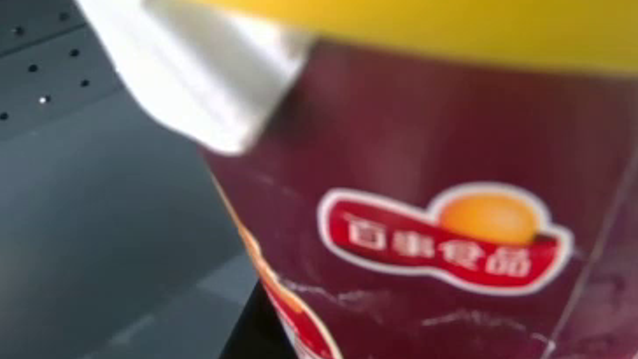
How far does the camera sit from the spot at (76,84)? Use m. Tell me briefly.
The depth of the spot at (76,84) is 0.396 metres.
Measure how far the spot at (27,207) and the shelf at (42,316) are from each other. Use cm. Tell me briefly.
A string stretched from the spot at (27,207) to the shelf at (42,316) would measure 7.2 centimetres.
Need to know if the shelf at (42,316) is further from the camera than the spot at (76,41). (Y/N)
N
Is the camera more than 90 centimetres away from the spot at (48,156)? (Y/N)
N
